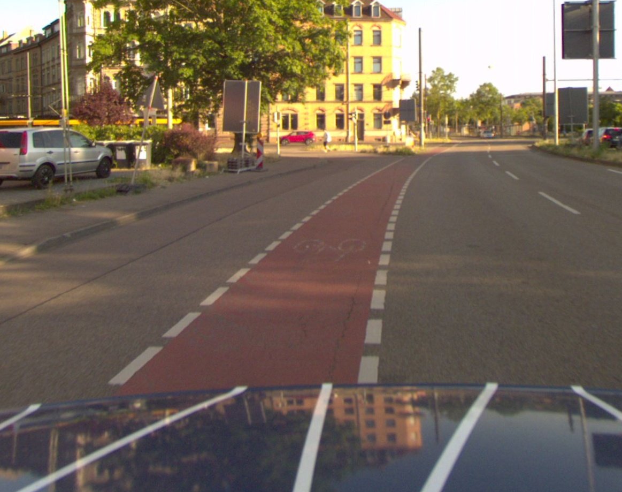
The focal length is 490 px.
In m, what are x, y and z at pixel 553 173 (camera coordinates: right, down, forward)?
(8.19, -2.42, 16.04)

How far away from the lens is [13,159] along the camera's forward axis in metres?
11.5

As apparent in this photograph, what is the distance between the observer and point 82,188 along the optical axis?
1333 centimetres

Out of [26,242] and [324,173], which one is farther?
[324,173]

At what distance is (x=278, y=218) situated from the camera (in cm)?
987

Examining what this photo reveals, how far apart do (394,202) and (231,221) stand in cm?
374

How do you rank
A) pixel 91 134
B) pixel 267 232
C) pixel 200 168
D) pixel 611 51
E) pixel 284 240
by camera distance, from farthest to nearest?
1. pixel 611 51
2. pixel 91 134
3. pixel 200 168
4. pixel 267 232
5. pixel 284 240

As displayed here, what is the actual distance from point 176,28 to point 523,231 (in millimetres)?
22518

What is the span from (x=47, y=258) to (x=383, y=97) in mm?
54907

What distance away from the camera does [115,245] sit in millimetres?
8199

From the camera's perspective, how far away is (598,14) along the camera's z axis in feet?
65.8

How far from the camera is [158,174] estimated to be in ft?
48.9

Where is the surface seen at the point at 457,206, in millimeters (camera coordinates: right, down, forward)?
(3100, -852, 10247)

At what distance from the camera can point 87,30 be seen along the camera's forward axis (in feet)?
173

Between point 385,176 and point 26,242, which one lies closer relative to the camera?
point 26,242

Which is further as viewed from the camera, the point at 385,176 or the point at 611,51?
the point at 611,51

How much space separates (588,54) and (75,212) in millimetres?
22411

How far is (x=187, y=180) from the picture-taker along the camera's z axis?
15.5 metres

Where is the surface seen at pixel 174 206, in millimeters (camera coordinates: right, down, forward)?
(-3075, -922, 11196)

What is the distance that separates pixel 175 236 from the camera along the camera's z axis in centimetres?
854

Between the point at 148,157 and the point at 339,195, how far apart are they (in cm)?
830

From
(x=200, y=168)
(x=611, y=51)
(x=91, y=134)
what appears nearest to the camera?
(x=200, y=168)

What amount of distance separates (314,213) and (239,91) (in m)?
10.1
